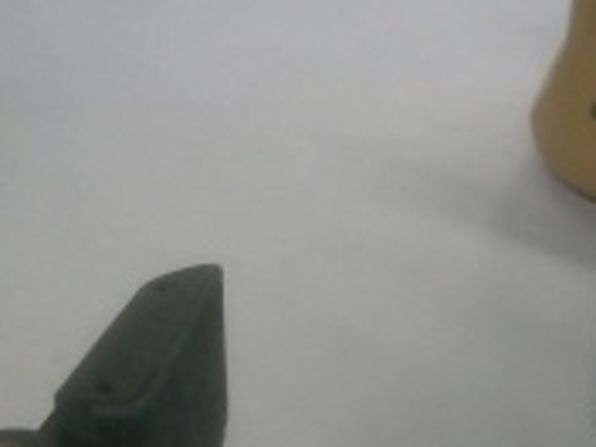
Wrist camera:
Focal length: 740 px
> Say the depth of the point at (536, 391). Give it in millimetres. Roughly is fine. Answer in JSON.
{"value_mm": 160}
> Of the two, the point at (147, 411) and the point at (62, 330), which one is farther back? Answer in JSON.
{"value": "point at (62, 330)"}
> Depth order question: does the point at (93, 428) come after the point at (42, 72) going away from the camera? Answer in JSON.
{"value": false}
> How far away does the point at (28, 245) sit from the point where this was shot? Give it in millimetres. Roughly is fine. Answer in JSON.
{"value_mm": 223}
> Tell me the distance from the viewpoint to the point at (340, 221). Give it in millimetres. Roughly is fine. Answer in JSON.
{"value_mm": 209}
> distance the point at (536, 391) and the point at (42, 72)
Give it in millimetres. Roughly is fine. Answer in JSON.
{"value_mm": 223}
